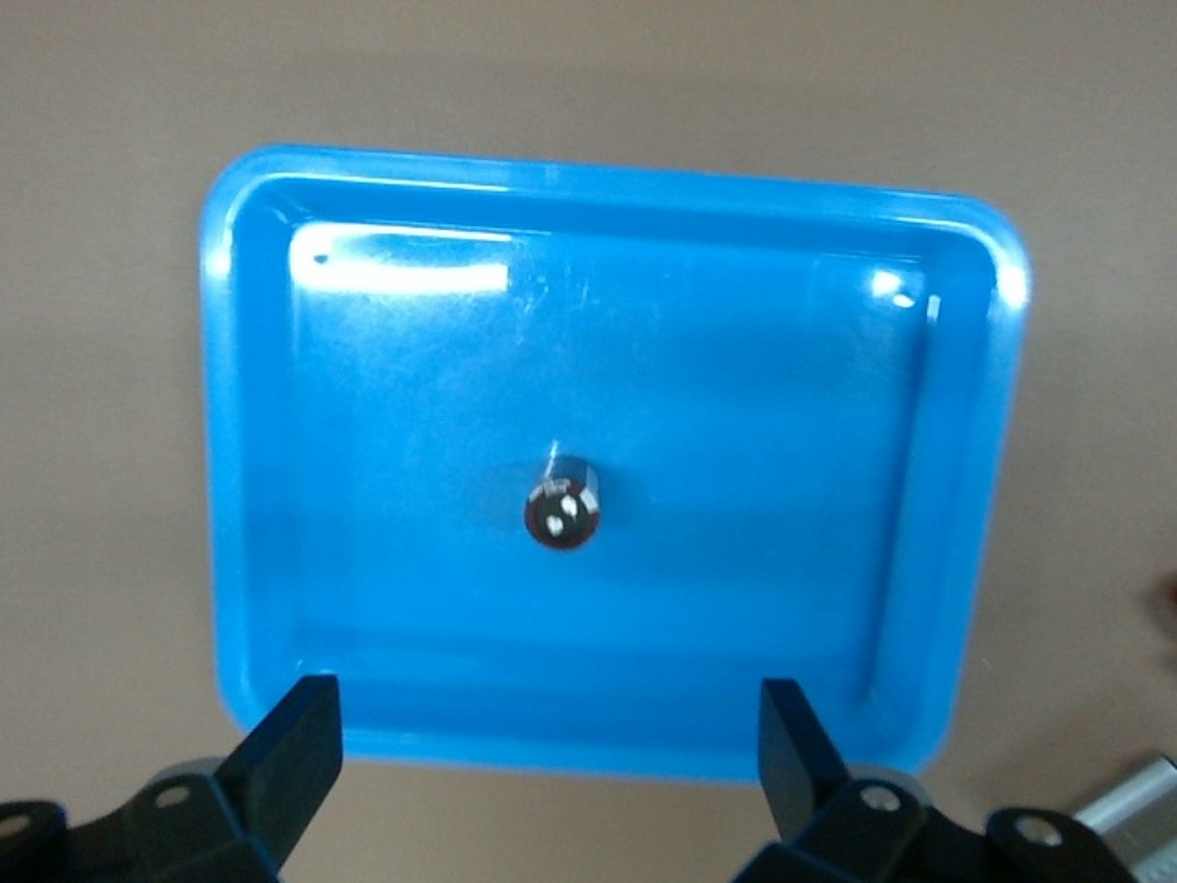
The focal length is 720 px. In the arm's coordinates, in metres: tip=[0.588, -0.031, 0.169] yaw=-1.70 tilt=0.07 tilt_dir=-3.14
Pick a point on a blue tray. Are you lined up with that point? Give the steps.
Blue tray: at (775, 363)
Going straight down, the gripper lands at: (565, 557)
Offset right in the picture ≈ 0.094 m
Offset up in the picture ≈ 0.074 m
Picture right, in the arm's axes = (cos(yaw), sin(yaw)) = (cos(-1.70), sin(-1.70)) = (-0.129, -0.992)
Picture up, in the arm's axes = (-sin(yaw), cos(yaw)) = (0.992, -0.129)
Move = offset right · picture right + offset up · picture up = 0.094 · (-0.129, -0.992) + 0.074 · (0.992, -0.129) = (0.061, -0.103) m
Target = tip + move = (0.588, -0.031) + (0.061, -0.103) = (0.649, -0.134) m
Distance to move = √(0.061² + (-0.103)²) = 0.120 m
Lined up (within 0.02 m)? 0.120 ≥ 0.02, so no
